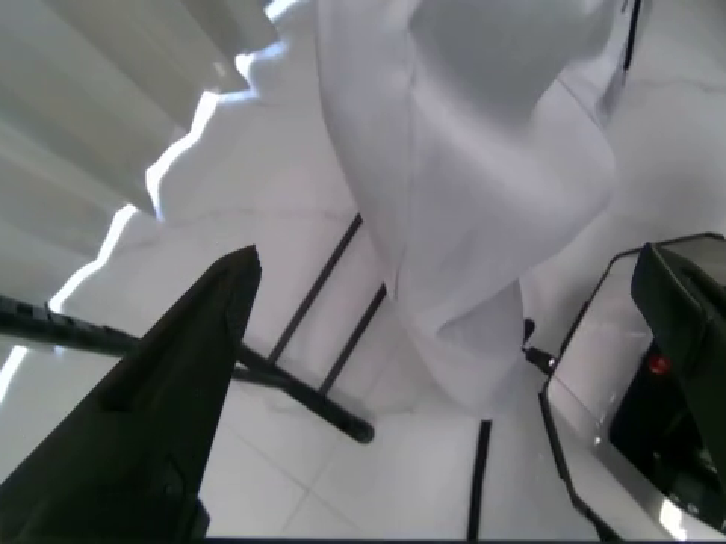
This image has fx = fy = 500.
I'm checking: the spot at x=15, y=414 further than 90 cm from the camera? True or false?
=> true
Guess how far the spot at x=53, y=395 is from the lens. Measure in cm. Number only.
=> 124.4
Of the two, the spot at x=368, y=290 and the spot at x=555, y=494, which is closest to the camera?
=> spot at x=555, y=494
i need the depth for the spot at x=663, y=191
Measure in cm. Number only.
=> 97.5
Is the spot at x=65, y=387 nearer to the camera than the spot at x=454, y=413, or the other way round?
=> spot at x=454, y=413
